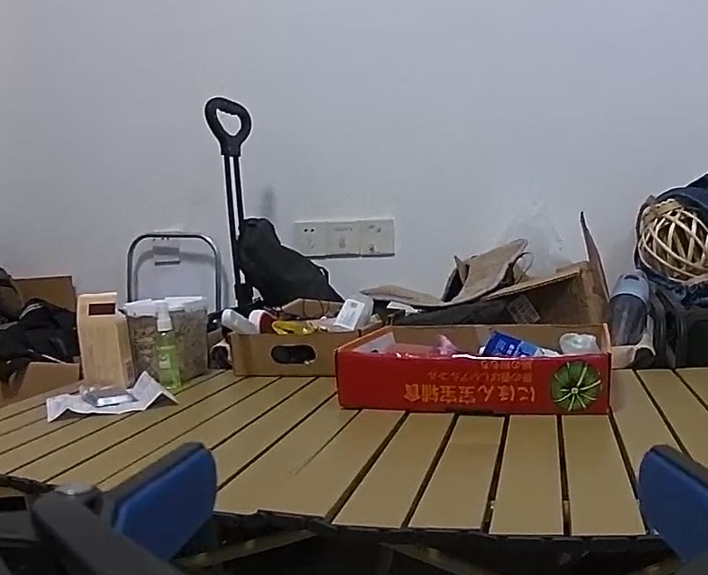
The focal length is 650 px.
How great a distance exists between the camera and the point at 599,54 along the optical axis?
1.38 m

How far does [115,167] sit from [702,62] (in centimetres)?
156.2

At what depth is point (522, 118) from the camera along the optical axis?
1.44 m

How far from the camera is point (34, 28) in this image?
1.79 m

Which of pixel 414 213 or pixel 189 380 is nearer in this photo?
pixel 189 380

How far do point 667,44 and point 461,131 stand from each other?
1.780 feet

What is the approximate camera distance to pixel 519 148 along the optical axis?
1450mm

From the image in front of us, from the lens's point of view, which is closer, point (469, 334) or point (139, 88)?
point (469, 334)

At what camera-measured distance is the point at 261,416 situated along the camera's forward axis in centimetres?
77.6

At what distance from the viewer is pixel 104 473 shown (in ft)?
1.92

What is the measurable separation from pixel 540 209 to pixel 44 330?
45.16 inches

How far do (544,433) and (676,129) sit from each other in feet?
3.39

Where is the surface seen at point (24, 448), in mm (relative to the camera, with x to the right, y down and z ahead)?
(-378, 178, 658)

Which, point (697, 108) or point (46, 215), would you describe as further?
point (46, 215)

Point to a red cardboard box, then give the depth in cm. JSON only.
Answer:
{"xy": [474, 376], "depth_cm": 71.6}

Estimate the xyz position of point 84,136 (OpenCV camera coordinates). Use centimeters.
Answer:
(-79.9, -43.8, 176.8)

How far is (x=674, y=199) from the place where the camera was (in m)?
1.25

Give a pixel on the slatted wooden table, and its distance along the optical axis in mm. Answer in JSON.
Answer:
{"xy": [516, 462], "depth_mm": 560}

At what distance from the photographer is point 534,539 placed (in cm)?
41.2
